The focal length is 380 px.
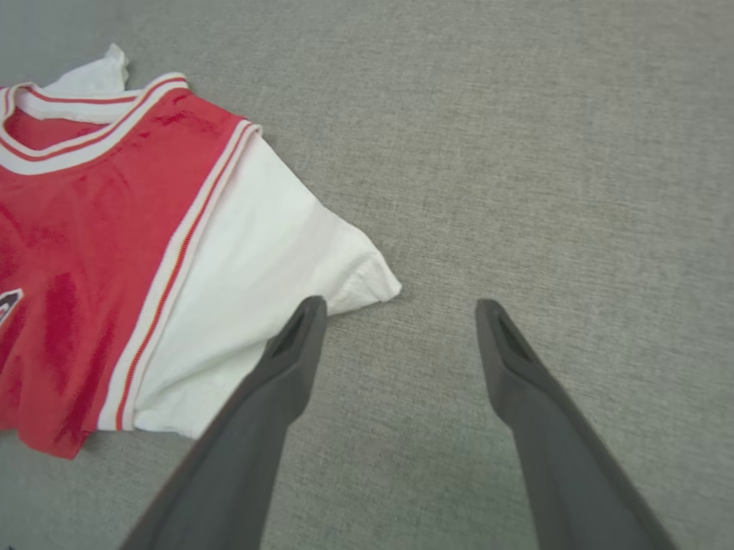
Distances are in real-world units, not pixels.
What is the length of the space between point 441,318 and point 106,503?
18.2 cm

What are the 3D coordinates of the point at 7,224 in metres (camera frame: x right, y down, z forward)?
(-0.204, -0.028, 0.216)

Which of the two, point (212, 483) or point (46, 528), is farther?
point (46, 528)

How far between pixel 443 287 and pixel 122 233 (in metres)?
0.167

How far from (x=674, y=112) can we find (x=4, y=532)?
38.8cm

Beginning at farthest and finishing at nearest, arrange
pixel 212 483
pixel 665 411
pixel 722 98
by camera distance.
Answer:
pixel 722 98, pixel 665 411, pixel 212 483

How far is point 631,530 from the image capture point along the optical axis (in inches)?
2.06

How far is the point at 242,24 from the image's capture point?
242 mm

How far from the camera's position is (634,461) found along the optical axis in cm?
12.5

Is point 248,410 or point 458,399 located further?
point 458,399

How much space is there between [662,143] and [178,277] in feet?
0.747

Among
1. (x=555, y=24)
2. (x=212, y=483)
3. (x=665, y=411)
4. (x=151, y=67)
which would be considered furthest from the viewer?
(x=151, y=67)

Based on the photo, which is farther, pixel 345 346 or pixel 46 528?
pixel 46 528

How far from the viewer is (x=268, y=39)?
0.230 meters

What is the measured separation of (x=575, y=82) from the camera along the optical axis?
17.0cm

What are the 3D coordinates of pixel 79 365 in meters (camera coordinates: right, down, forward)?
(-0.133, 0.042, 0.178)

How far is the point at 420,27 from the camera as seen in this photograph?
0.205 m

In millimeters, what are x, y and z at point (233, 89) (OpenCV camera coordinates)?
(-78, -109, 223)

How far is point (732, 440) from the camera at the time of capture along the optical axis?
11.8cm

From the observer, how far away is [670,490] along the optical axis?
0.120m

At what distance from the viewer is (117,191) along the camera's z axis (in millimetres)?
209

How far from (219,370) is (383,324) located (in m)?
0.074

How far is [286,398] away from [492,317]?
54 mm
